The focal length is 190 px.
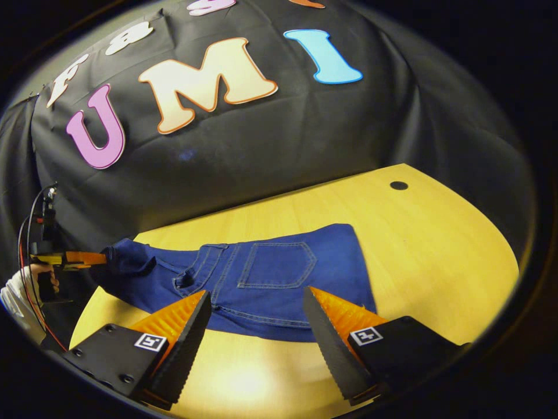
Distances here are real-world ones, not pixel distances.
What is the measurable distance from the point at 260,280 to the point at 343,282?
133 millimetres

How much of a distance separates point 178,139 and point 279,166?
32.8 cm

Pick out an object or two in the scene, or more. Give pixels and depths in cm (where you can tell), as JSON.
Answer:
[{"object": "back pocket", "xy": [278, 265], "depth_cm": 30.7}, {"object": "bare yellow wooden table", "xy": [435, 244]}]

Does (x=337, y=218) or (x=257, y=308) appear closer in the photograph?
(x=257, y=308)

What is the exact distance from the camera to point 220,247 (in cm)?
38.7

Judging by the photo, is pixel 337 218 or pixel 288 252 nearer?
pixel 288 252

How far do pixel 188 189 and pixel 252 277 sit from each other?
0.438 meters

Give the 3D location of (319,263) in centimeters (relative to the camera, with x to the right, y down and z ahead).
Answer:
(6.9, 9.9, 28.8)

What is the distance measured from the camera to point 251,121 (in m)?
0.474

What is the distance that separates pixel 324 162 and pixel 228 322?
0.567m

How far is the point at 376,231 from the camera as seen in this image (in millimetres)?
357

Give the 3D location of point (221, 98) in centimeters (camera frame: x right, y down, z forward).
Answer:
(-14.9, -35.6, 41.7)

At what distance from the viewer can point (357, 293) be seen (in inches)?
8.67

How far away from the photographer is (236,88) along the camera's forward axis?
0.404 meters

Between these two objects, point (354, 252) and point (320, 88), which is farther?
point (320, 88)

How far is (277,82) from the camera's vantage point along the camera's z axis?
0.412m

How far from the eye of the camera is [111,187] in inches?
19.56

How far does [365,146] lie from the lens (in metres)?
0.585
